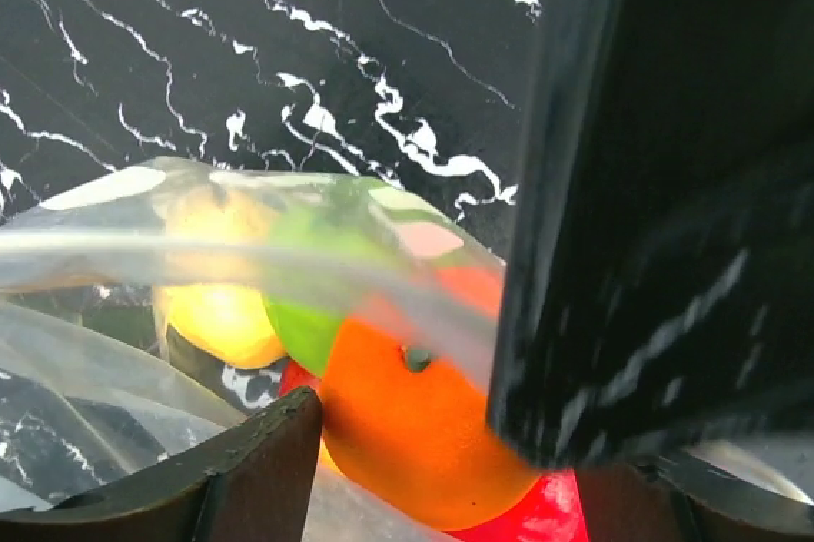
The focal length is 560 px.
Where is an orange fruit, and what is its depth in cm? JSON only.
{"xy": [407, 435], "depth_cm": 13.2}
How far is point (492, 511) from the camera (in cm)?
14.2
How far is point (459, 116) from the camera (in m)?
0.335
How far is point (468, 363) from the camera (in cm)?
13.5
